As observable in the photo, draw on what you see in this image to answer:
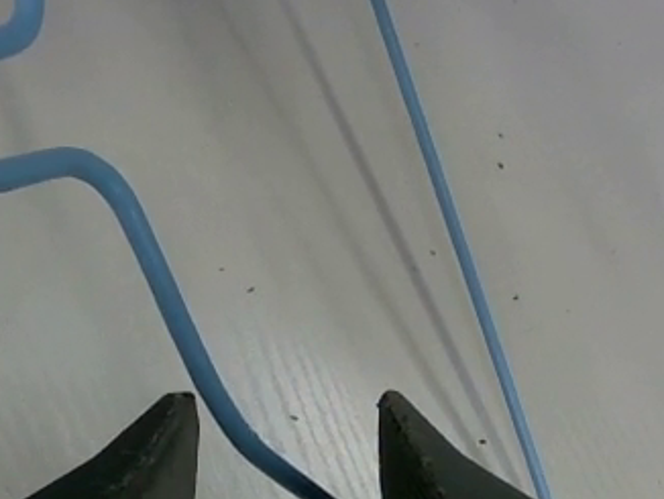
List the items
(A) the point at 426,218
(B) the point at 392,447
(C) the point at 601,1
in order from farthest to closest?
(C) the point at 601,1 > (A) the point at 426,218 > (B) the point at 392,447

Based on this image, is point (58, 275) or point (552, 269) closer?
point (58, 275)

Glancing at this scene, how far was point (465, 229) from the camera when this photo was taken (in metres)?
0.25

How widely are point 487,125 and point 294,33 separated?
0.226ft

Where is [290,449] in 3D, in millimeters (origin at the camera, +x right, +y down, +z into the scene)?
(-11, 54, 212)

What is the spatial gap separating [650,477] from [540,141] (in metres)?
0.11

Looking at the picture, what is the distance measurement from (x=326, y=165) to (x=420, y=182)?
0.03 metres

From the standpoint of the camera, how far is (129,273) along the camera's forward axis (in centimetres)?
20.8

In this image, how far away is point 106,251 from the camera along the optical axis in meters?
0.21

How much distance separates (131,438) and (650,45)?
0.835 feet

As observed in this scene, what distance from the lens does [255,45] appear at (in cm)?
23.9

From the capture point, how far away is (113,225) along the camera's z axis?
0.21m

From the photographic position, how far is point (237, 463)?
206mm

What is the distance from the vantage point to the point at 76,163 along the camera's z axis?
210 millimetres

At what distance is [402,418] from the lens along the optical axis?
0.13m

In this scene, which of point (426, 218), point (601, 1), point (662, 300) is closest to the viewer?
point (426, 218)

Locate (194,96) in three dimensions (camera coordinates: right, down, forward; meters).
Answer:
(-0.039, -0.043, 0.228)

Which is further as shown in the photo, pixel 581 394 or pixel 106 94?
pixel 581 394

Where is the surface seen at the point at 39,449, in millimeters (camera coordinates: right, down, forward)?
(-72, 49, 189)

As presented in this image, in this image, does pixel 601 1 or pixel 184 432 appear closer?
pixel 184 432

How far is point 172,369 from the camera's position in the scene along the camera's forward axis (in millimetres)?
206

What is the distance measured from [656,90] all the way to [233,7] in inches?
6.10
